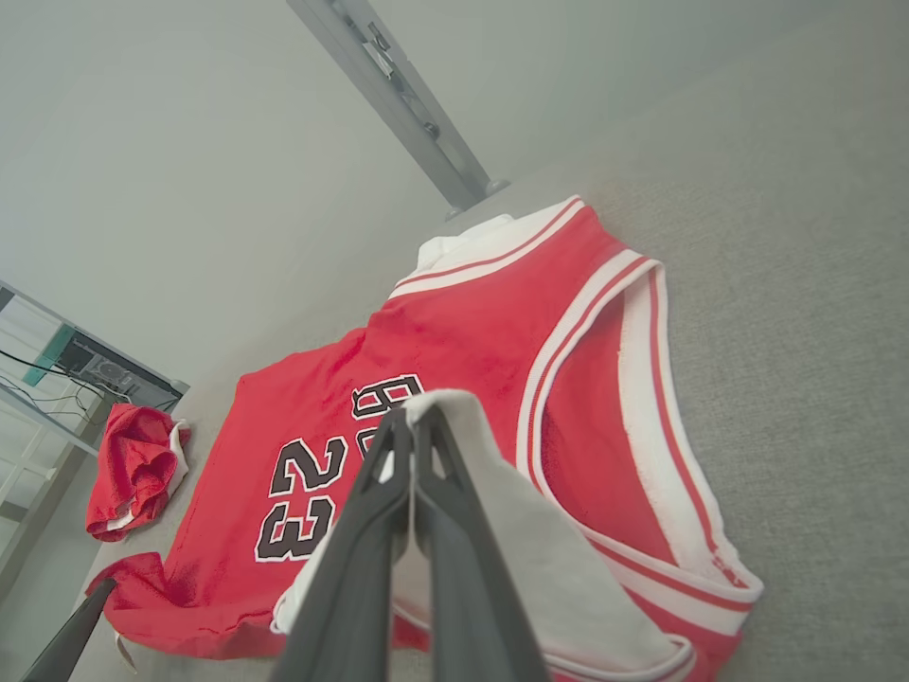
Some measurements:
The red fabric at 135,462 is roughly 73 millimetres across.
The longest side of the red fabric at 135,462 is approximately 133 millimetres.
